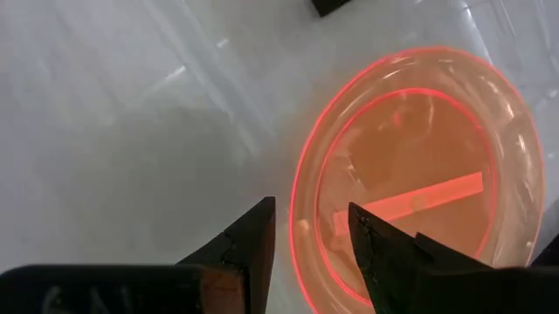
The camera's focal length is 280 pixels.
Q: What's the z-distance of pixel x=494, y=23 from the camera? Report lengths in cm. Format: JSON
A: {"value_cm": 17.3}
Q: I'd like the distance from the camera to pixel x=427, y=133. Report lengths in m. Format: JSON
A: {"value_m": 0.163}
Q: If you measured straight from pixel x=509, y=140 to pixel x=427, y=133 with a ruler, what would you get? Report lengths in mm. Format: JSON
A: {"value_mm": 72}
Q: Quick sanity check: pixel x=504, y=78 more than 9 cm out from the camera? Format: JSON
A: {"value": true}
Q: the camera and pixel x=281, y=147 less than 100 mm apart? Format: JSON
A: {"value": false}
